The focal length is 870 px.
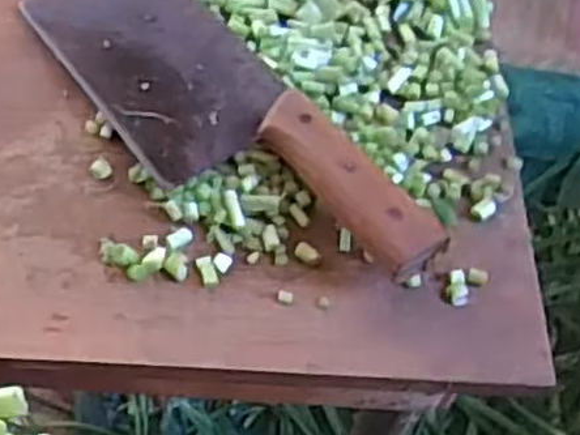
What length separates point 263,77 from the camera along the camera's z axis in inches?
19.38

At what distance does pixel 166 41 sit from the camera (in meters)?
0.509

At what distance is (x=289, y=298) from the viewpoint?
444mm

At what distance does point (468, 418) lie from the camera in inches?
29.04

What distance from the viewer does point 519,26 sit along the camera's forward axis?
3.471 ft

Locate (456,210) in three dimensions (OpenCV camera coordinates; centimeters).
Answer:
(8.2, -0.2, 48.2)

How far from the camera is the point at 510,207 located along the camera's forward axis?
48.6cm

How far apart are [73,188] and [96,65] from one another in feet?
0.260

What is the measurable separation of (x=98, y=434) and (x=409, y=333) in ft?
1.339

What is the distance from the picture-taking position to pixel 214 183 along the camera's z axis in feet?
1.530

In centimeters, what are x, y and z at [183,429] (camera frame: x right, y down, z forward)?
(-9.7, 19.1, 76.9)

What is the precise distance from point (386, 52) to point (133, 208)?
0.177 m

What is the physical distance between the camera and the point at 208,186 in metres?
0.466

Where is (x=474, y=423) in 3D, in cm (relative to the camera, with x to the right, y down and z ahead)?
(14.3, 16.9, 73.8)

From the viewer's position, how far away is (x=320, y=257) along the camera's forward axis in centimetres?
45.7
